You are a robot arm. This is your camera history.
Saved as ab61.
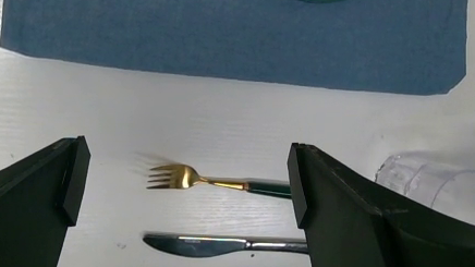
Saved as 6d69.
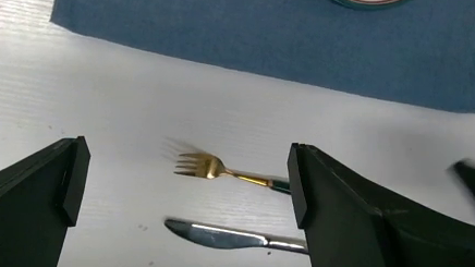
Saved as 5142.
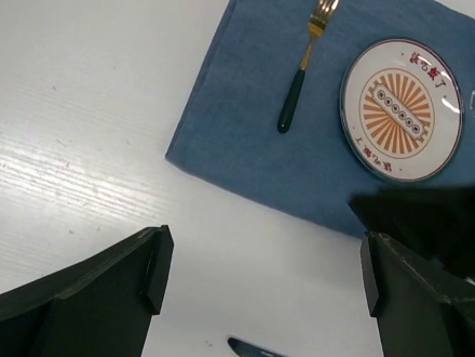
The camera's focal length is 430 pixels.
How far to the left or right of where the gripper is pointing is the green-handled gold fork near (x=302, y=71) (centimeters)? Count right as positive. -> +3.0
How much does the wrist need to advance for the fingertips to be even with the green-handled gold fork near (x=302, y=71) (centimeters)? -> 37.0
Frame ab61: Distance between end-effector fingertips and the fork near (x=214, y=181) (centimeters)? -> 28.0
